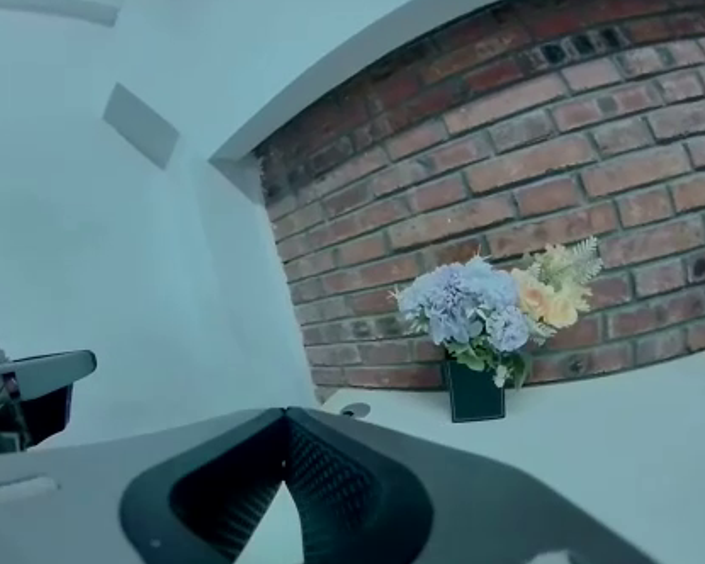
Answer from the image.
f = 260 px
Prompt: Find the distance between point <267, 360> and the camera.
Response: About 58.2 centimetres

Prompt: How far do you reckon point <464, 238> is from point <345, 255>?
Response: About 24.5 centimetres

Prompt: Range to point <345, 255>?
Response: About 57.6 centimetres

